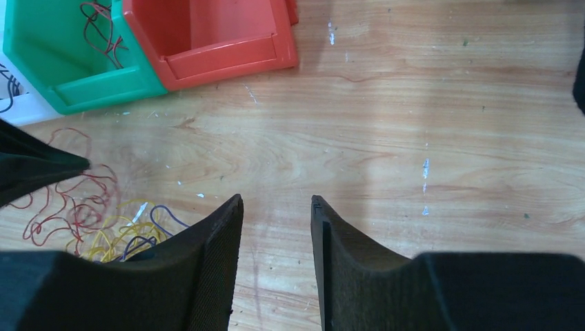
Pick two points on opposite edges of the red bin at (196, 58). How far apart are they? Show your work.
True size ≈ 12.3 cm
Edge pixels: (140, 45), (294, 45)
Size in pixels = 294 - 140 = 154 px
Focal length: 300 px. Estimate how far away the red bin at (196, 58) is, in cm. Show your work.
Depth = focal length * true size / size in pixels = 300 * 12.3 / 154 = 24.0 cm
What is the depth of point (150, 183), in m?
0.286
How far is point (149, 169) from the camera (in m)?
0.288
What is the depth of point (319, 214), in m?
0.113
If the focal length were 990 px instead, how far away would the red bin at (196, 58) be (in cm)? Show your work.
Depth = focal length * true size / size in pixels = 990 * 12.3 / 154 = 79.1 cm
